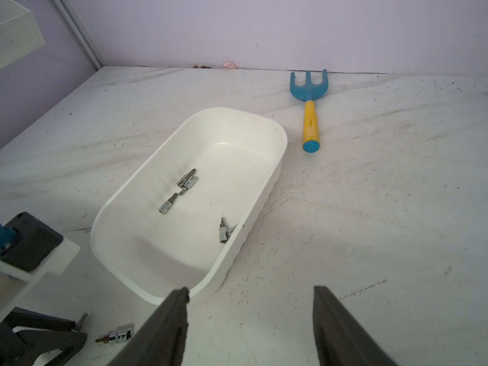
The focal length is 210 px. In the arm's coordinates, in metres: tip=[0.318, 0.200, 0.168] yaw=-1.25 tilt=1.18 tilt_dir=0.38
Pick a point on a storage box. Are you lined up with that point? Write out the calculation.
Storage box: at (270, 130)
Spot straight below the gripper: (271, 340)
Offset right in the image: about 0.019 m
Offset up in the image: about 0.221 m
Image right, in the arm's axes = (cos(yaw), sin(yaw)) = (cos(-1.25), sin(-1.25)) = (0.315, -0.949)
Image up, in the arm's axes = (-sin(yaw), cos(yaw)) = (0.949, 0.315)
Move = offset right * image right + offset up * image up = 0.019 * (0.315, -0.949) + 0.221 * (0.949, 0.315) = (0.216, 0.052) m
Target = tip + move = (0.318, 0.200) + (0.216, 0.052) = (0.534, 0.252) m
Length of the move = sqrt(0.216^2 + 0.052^2) = 0.222 m
Lined up (within 0.02 m)? 0.222 >= 0.02, so no
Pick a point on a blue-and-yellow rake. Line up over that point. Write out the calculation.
Blue-and-yellow rake: at (308, 101)
Spot straight below the gripper: (271, 340)
Offset right in the image: about 0.091 m
Offset up in the image: about 0.323 m
Image right, in the arm's axes = (cos(yaw), sin(yaw)) = (cos(-1.25), sin(-1.25)) = (0.315, -0.949)
Image up, in the arm's axes = (-sin(yaw), cos(yaw)) = (0.949, 0.315)
Move = offset right * image right + offset up * image up = 0.091 * (0.315, -0.949) + 0.323 * (0.949, 0.315) = (0.335, 0.015) m
Target = tip + move = (0.318, 0.200) + (0.335, 0.015) = (0.653, 0.215) m
Length of the move = sqrt(0.335^2 + 0.015^2) = 0.335 m
Already lined up (within 0.02 m)? 0.335 >= 0.02, so no
